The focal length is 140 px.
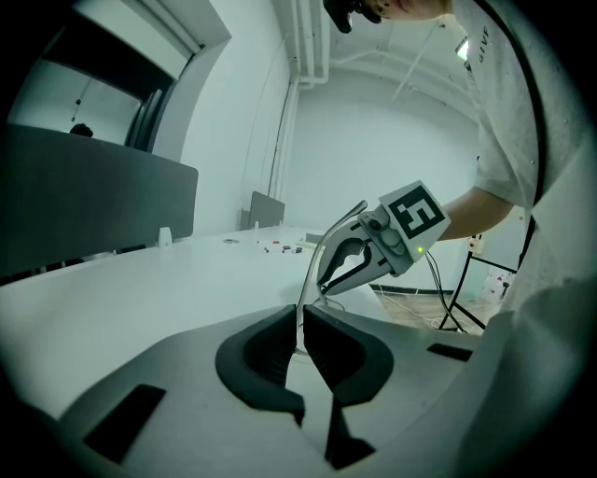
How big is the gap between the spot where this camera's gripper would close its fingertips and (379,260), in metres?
0.125

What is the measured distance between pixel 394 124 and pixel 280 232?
2.213 metres

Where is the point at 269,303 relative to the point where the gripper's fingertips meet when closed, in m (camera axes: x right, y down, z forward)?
(-0.058, 0.053, 0.101)

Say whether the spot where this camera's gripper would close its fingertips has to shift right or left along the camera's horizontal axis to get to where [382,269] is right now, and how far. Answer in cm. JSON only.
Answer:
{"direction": "right", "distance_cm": 10.5}

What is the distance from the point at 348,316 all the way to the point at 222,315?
0.556 ft

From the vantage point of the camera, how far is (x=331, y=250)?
20.9 cm

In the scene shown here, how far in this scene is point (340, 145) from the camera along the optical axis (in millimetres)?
1589

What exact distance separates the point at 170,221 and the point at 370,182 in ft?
6.298

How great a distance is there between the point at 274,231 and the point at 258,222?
13.6cm

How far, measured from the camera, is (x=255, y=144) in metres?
0.971

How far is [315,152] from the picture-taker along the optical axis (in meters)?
1.632

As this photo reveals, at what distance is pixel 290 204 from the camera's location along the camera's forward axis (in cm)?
174.1

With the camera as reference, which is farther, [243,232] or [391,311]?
[391,311]

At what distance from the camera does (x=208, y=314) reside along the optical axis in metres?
0.158

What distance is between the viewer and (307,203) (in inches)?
67.66

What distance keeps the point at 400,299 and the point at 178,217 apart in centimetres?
252.4

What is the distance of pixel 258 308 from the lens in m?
0.196

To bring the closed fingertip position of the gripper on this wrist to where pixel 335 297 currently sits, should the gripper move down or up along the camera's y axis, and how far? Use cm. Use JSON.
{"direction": "down", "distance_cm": 6.4}

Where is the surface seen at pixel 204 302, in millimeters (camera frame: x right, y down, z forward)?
(-143, 98, 177)

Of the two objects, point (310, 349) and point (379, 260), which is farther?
point (379, 260)

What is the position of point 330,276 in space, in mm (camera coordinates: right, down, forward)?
(47, 60, 208)

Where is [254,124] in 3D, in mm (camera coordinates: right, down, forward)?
(-343, -847, 864)

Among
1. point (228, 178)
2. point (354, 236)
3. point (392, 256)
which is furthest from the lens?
point (228, 178)

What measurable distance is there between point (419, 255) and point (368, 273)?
69mm

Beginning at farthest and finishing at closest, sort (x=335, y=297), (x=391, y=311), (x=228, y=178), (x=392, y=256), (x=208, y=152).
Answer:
(x=391, y=311), (x=228, y=178), (x=208, y=152), (x=335, y=297), (x=392, y=256)

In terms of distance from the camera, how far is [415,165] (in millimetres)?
1506
